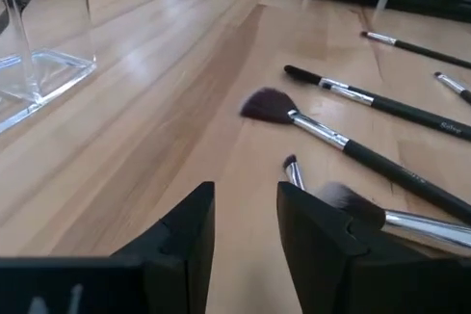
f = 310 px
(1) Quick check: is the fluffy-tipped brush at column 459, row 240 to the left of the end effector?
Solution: No.
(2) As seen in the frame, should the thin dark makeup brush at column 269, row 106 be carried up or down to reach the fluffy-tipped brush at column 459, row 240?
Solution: Down.
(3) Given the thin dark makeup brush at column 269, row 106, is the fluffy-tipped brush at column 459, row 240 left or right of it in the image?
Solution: Right.
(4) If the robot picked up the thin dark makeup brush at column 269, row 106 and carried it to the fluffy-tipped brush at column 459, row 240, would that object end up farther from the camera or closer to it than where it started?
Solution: Closer.
